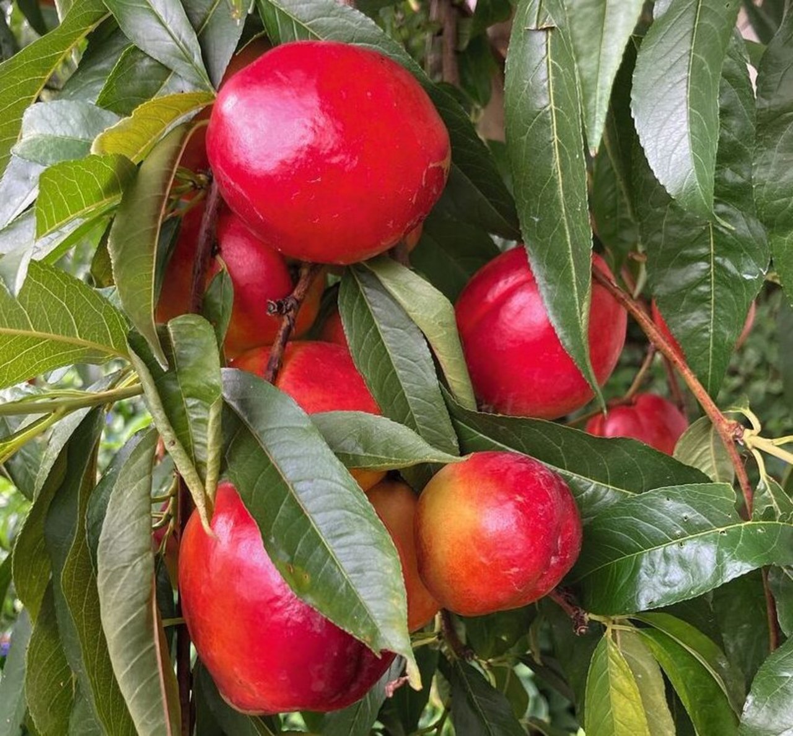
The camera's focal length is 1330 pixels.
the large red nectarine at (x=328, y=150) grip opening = 7.0 centimetres
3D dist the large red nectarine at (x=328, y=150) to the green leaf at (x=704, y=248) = 13.3 centimetres
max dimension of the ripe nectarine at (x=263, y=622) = 6.6 centimetres
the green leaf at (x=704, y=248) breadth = 4.0 centimetres
